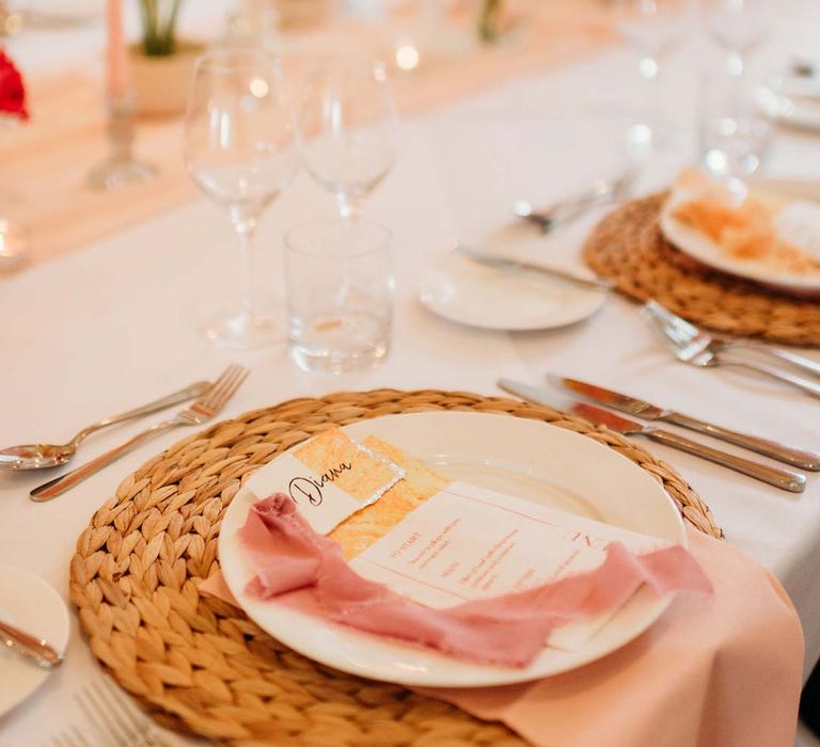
The woven wicker placemat at column 215, row 635 vs the silver knife at column 658, row 436, which is nearer the lens? The woven wicker placemat.
Hey, which is nearer the camera, the second wine glass at column 240, row 164 or the white dinner plate at column 498, row 470? The white dinner plate.
depth from camera for the surface at column 714, row 201
(in centimeters) Around 134.9 centimetres.
distance camera the surface at column 331, row 303
(in centimeters) Around 121.7 centimetres.
Can you tell how far the surface at column 135, row 350 is from the camera, in centimeters? Around 121.1 centimetres.
What depth would a depth sensor at the camera report for the surface at column 61, row 410, in centimeters? Around 112.0 centimetres.
